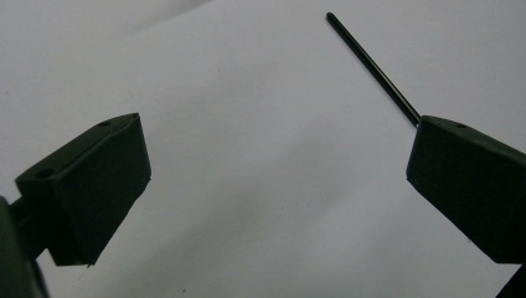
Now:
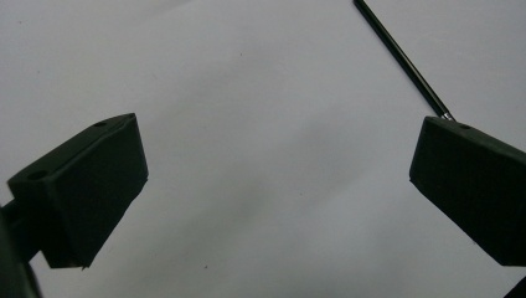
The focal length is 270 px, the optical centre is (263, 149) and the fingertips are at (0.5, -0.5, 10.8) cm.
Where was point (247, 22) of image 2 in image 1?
[225, 40]
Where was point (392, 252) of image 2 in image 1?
[386, 263]
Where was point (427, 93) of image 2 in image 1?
[403, 106]
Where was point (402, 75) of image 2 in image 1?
[379, 90]
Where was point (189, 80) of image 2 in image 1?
[167, 96]
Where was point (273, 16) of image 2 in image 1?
[251, 34]
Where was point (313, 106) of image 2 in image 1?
[295, 121]
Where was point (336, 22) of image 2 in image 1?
[312, 39]
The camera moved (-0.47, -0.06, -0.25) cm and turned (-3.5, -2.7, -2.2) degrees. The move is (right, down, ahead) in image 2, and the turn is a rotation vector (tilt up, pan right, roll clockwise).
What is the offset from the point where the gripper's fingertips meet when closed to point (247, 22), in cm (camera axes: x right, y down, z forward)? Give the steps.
In image 1: (225, 40)
Lens distortion: small
With the camera's turn undone = (225, 40) rotated by (3.5, 2.7, 2.2) degrees = (242, 20)
Shift in x = 242 - 247 = -5 px, too small to triangulate
Estimated depth: about 20.3 cm
Right of the camera = (x - centre x) * depth / focal length = (247 - 263) * 20.3 / 270 = -1.2 cm
Down from the camera = (y - centre y) * depth / focal length = (22 - 149) * 20.3 / 270 = -9.5 cm
From the fingertips = (right, down, depth) - fingertips = (-1.2, -9.5, 20.3) - (0.5, -0.5, 10.8) = (-1.7, -9.0, 9.5) cm
Between the fingers? no
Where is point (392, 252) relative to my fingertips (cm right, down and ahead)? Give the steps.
In image 1: (386, 263)
Lens distortion: small
With the camera's turn undone = (386, 263) rotated by (3.5, 2.7, 2.2) degrees = (394, 251)
Shift in x = 394 - 392 = 2 px, too small to triangulate
Estimated depth: about 14.6 cm
Right of the camera = (x - centre x) * depth / focal length = (392 - 263) * 14.6 / 270 = 7.0 cm
Down from the camera = (y - centre y) * depth / focal length = (252 - 149) * 14.6 / 270 = 5.6 cm
From the fingertips = (right, down, depth) - fingertips = (7.0, 5.6, 14.6) - (0.5, -0.5, 10.8) = (6.5, 6.1, 3.8) cm
Between the fingers? no
